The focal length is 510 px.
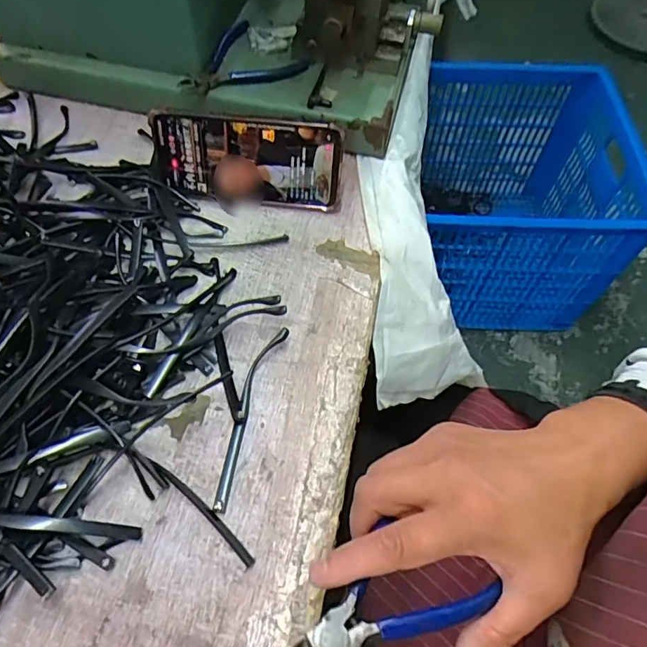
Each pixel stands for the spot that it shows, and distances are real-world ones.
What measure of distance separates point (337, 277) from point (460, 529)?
253 millimetres

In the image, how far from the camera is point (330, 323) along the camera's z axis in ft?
1.354

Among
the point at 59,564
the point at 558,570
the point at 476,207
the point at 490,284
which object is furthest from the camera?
the point at 476,207

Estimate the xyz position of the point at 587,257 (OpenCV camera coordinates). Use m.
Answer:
(0.523, -0.132, 1.013)

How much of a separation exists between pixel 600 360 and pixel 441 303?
94.3 cm

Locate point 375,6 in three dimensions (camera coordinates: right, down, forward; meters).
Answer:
(0.047, -0.289, 0.464)

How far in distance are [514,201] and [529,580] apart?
1446mm

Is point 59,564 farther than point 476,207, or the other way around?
point 476,207

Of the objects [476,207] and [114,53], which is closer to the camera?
[114,53]

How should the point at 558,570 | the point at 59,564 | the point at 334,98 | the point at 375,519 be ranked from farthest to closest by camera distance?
the point at 334,98, the point at 59,564, the point at 375,519, the point at 558,570

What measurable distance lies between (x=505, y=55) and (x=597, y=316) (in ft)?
3.090

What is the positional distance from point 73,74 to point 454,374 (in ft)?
1.607

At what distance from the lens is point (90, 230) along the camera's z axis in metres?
0.453

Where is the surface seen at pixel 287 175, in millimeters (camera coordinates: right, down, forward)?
(-32, -131, 452)

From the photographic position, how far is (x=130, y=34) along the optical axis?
1.639 feet

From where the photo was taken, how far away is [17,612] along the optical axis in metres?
0.305

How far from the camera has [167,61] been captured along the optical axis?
0.507 metres

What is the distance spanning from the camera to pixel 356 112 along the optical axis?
481 millimetres

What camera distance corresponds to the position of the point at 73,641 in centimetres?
29.9

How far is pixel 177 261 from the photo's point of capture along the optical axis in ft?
1.441

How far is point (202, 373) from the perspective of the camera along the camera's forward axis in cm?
38.6

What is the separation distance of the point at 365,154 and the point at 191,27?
0.198 m

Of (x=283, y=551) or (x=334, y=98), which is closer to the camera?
(x=283, y=551)
